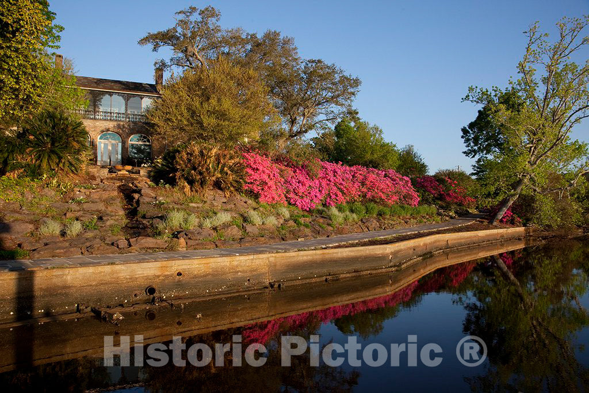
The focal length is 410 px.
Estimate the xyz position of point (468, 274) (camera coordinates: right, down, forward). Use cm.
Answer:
(638, 287, 1520)

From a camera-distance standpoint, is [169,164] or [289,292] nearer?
[289,292]

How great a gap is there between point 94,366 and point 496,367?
6.85 m

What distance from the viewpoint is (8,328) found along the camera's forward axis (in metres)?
7.41

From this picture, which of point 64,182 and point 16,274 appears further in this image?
point 64,182

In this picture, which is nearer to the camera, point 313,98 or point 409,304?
point 409,304

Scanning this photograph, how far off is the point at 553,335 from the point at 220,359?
724 centimetres

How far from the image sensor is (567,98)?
23.4 meters

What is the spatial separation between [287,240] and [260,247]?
1.88 m

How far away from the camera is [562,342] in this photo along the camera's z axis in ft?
28.5

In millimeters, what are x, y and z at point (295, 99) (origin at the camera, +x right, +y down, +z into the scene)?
(94, -6364, 27109)

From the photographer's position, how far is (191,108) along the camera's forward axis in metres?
19.4

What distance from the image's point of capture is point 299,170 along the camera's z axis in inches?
808

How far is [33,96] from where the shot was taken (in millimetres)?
12453

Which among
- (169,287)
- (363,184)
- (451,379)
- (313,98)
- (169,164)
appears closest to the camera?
(451,379)

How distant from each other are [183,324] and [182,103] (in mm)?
13074

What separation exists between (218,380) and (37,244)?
6410mm

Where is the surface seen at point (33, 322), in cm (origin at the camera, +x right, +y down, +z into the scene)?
(-483, 233, 765)

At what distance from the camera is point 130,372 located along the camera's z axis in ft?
21.2

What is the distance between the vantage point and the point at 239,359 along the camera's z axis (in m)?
7.11

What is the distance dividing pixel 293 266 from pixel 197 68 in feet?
69.1

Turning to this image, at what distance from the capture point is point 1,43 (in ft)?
37.5

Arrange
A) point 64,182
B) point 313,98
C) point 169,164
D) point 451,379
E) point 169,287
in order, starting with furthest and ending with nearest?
point 313,98 → point 169,164 → point 64,182 → point 169,287 → point 451,379
